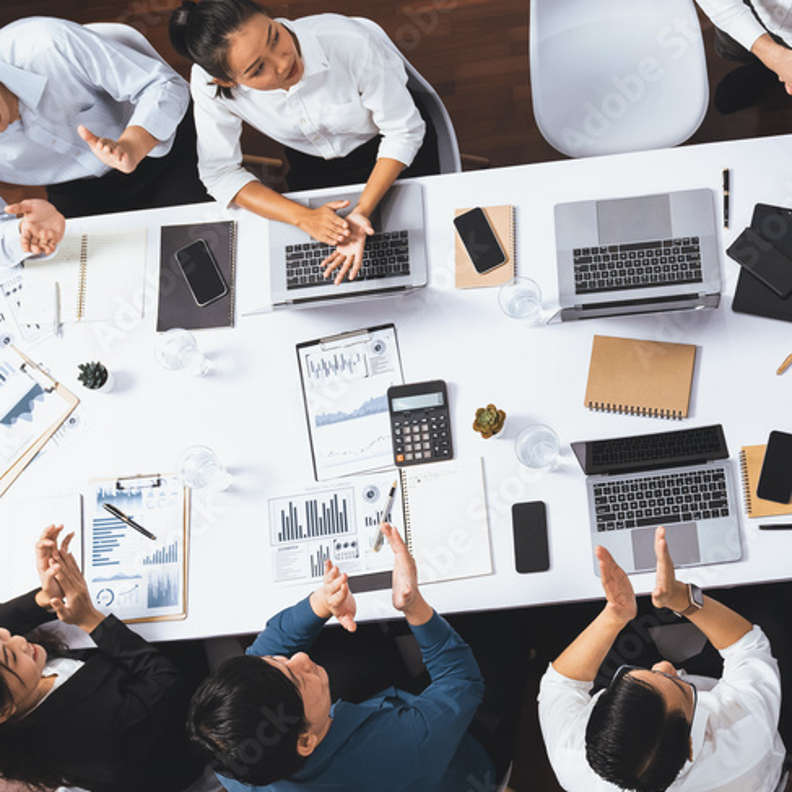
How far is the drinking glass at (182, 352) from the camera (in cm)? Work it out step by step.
Edges: (154, 357), (206, 357)
True size ≈ 13.4 cm
Apparent size = 206 − 154 = 52 px
Focal length ≈ 1040 px
Distance from the camera = focal length × true size ÷ apparent size = 1040 × 13.4 ÷ 52 = 268.0 cm
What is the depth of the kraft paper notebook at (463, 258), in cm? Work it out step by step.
Edges: (485, 206), (485, 287)
True size ≈ 21.3 cm
Apparent size = 287 − 206 = 81 px
Distance from the camera = focal length × true size ÷ apparent size = 1040 × 21.3 ÷ 81 = 273.5 cm
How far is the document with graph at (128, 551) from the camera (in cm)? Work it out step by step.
Edges: (136, 475), (136, 623)
True size ≈ 37.6 cm
Apparent size = 623 − 475 = 148 px
Distance from the camera = focal length × true size ÷ apparent size = 1040 × 37.6 ÷ 148 = 264.2 cm
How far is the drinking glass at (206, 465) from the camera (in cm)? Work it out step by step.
Edges: (180, 475), (231, 475)
True size ≈ 12.8 cm
Apparent size = 231 − 180 = 51 px
Distance from the camera = focal length × true size ÷ apparent size = 1040 × 12.8 ÷ 51 = 261.0 cm
